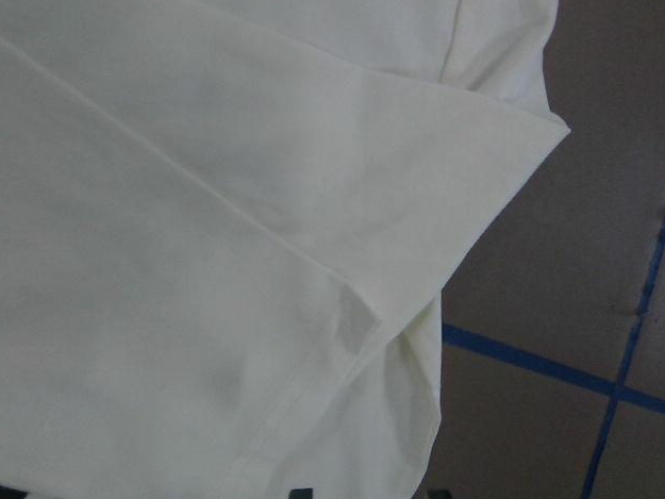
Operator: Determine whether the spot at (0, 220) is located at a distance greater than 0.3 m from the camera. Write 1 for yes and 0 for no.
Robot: 0
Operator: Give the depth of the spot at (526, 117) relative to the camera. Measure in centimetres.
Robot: Approximately 23.8 cm.
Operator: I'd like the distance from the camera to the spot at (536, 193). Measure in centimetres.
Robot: Maybe 27.5 cm.
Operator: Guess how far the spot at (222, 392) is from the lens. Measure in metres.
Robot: Looks like 0.189 m.
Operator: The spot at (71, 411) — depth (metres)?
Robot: About 0.165 m.
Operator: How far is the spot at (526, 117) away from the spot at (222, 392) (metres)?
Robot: Roughly 0.186 m.
